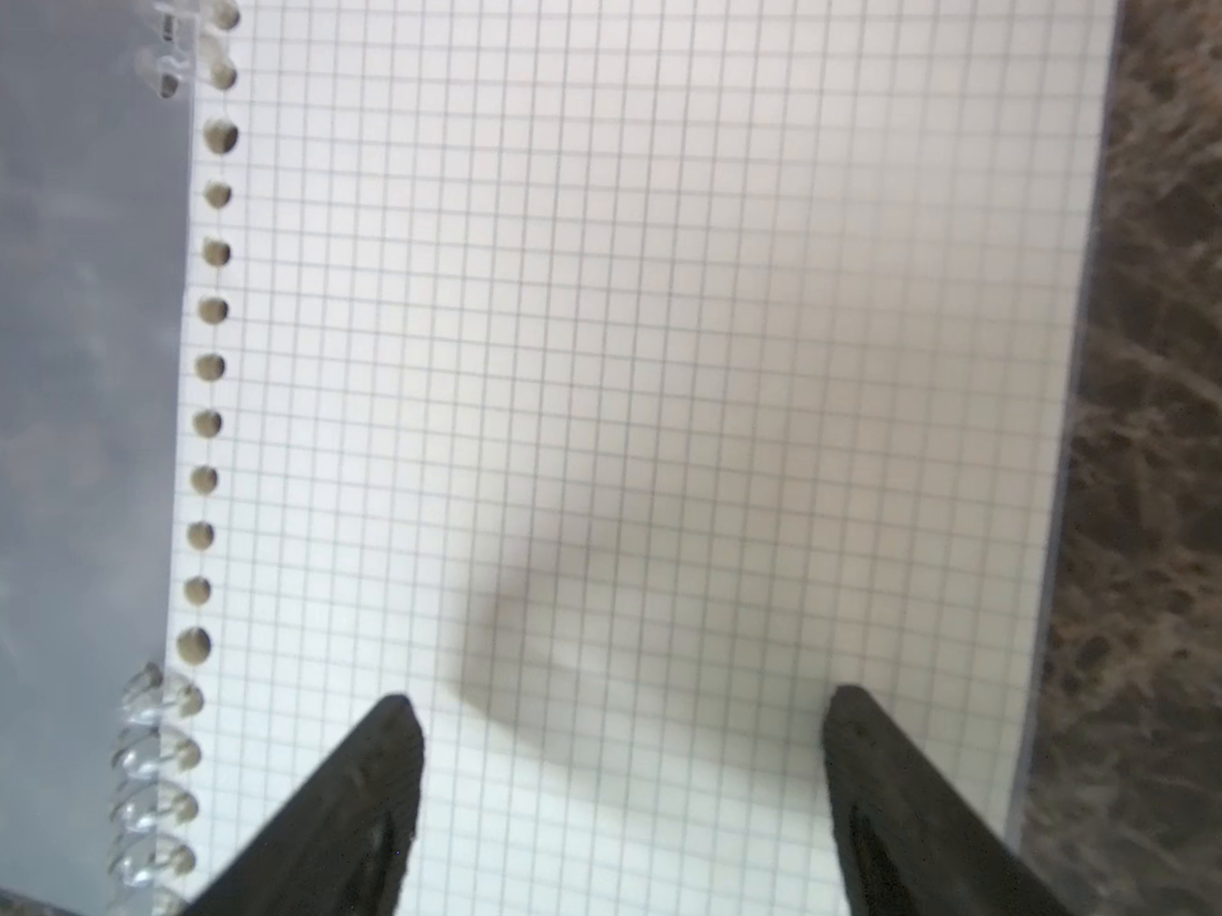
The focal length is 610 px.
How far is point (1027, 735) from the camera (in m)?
0.097
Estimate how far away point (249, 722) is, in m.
0.122
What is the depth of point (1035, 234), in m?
0.094
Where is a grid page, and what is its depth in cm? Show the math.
Location: (643, 229)
Edges: (184, 348), (1066, 397)
Apparent size = sqrt((1066 - 184)**2 + (397 - 348)**2) = 883 px
Physical size ~ 15.6 cm
Depth = focal length * physical size / apparent size = 610 * 15.6 / 883 = 10.8 cm
